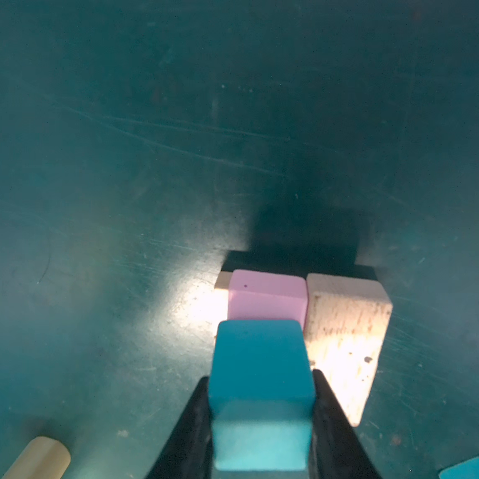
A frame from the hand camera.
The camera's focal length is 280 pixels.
Input: Please report the left/right offset of the teal wooden cube near (261, 414) from the gripper. (Unit: cm) Use a full sentence.
Output: The TCP must translate sideways to align with the teal wooden cube near (261, 414), by 0.4 centimetres to the right.
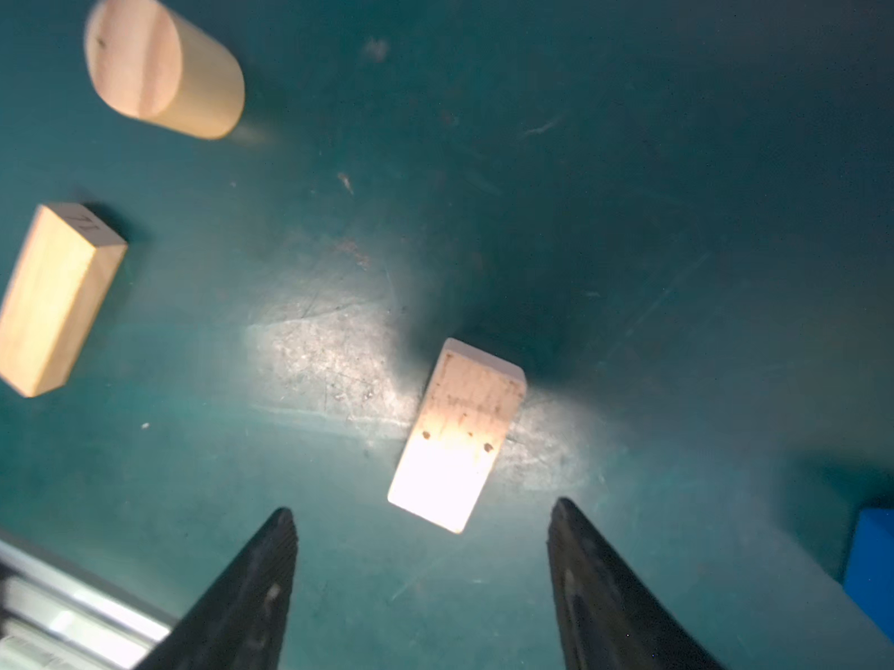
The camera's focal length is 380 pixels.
Input: Please report the left/right offset of the short tan bar near (458, 434) from the gripper. (Unit: cm) Use a full sentence.
Output: The TCP must translate sideways to align with the short tan bar near (458, 434), by 1.7 centimetres to the right.
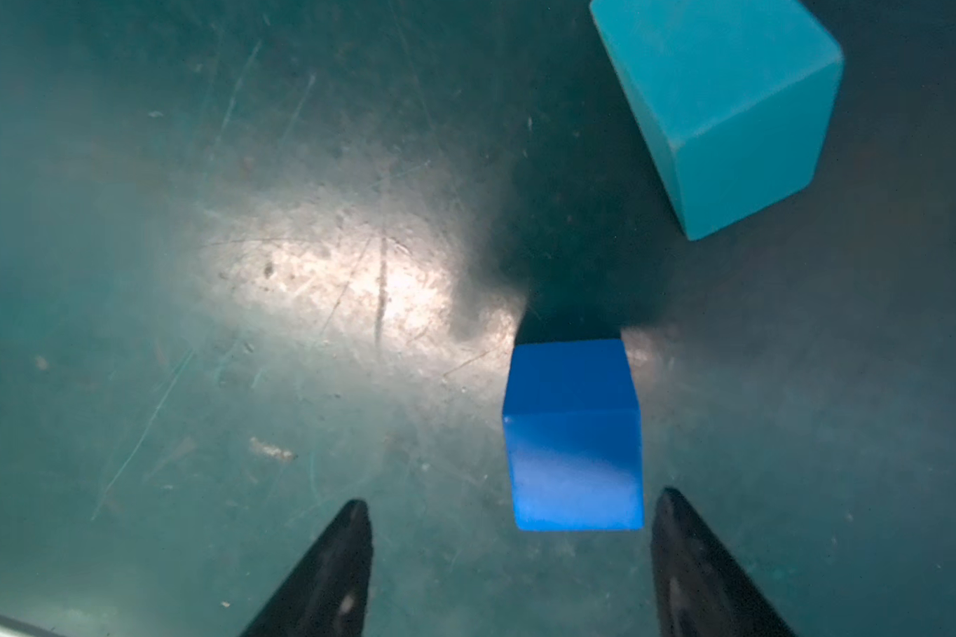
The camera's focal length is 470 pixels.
Input: Please report the left/right offset of the blue cube near (576, 434) from the gripper. (Unit: cm) Use a full sentence.
Output: The TCP must translate sideways to align with the blue cube near (576, 434), by 1.8 centimetres to the right.
